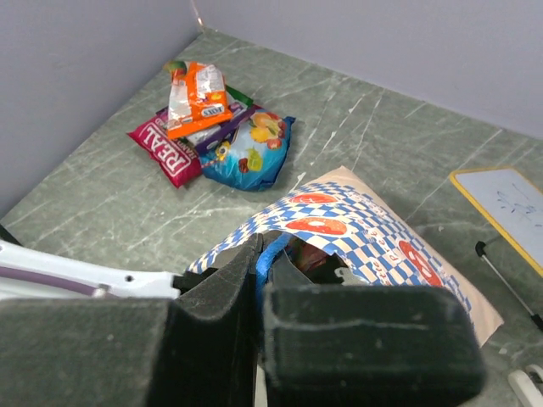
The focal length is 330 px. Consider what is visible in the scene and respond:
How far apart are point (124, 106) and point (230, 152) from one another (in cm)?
38.1

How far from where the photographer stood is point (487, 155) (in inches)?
24.04

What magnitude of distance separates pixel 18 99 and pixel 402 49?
76.7 centimetres

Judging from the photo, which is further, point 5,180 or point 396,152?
point 5,180

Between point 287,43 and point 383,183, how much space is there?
43.5 cm

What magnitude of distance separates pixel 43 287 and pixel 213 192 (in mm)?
426

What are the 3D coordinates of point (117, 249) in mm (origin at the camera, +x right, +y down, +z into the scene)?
(-303, 92, 628)

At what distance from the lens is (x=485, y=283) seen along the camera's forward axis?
19.91 inches

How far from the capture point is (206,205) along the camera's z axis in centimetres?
64.6

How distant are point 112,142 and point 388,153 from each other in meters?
0.61

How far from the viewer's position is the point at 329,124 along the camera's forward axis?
69.9 cm

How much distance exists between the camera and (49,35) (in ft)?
2.15

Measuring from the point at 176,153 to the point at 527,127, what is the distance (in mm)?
667

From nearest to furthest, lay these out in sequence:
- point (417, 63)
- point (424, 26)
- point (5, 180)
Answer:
point (424, 26) < point (417, 63) < point (5, 180)

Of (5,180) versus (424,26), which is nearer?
(424,26)

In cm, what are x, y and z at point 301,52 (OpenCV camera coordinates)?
(5.7, -35.7, 80.1)

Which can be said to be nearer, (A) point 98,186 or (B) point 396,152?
(B) point 396,152

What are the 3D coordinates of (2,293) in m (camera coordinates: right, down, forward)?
(-0.191, 0.064, 0.229)

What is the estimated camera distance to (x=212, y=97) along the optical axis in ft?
1.98

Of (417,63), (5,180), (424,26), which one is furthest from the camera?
(5,180)

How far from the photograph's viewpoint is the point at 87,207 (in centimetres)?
68.6

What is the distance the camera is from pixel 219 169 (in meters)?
0.62

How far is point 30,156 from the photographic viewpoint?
0.73m
